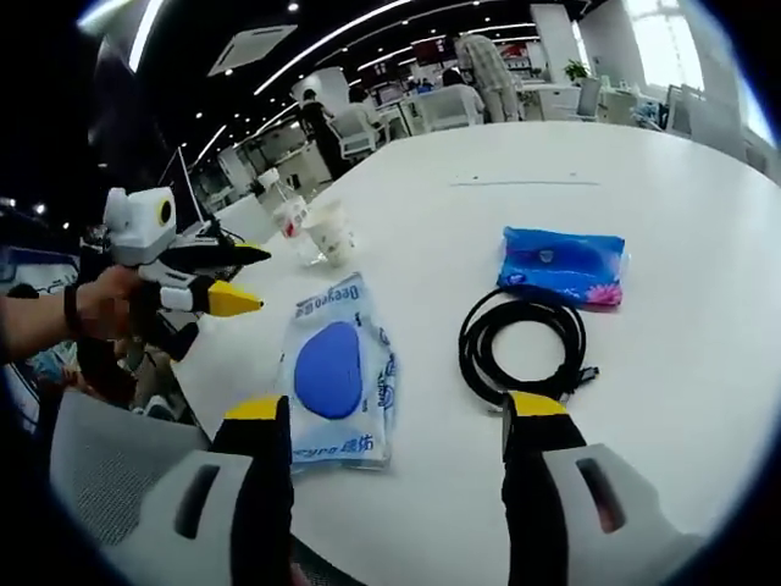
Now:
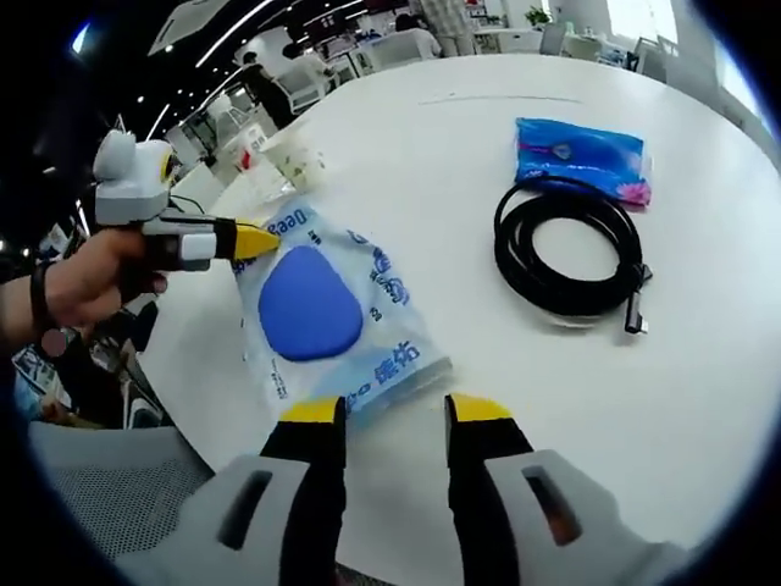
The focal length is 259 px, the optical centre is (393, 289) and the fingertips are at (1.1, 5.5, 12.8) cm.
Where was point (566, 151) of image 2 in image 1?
[549, 256]
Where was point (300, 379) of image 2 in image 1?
[304, 423]
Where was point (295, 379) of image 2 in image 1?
[301, 422]
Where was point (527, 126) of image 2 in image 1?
[513, 236]
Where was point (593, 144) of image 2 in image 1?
[574, 248]
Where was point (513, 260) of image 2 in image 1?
[471, 363]
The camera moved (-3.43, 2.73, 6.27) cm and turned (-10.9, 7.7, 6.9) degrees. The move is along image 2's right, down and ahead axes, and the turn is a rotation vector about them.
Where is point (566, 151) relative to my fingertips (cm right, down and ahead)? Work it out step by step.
Same point in image 1: (549, 256)
Lens distortion: too large to triangulate
Estimated depth ≈ 16.0 cm
Right of the camera ≈ 14.7 cm
Down from the camera ≈ -11.7 cm
Offset = (right, down, depth) - fingertips = (14.7, -11.7, 16.0) - (1.1, 5.5, 12.8) = (13.6, -17.2, 3.2) cm
Would closing now pinch that exact spot? no
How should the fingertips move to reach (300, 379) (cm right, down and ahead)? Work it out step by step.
Same point in image 1: (304, 423)
Lens distortion: too large to triangulate
Estimated depth ≈ 14.6 cm
Right of the camera ≈ -5.8 cm
Down from the camera ≈ 5.6 cm
Offset = (right, down, depth) - fingertips = (-5.8, 5.6, 14.6) - (1.1, 5.5, 12.8) = (-6.9, 0.1, 1.8) cm
Would closing now pinch that exact spot? no
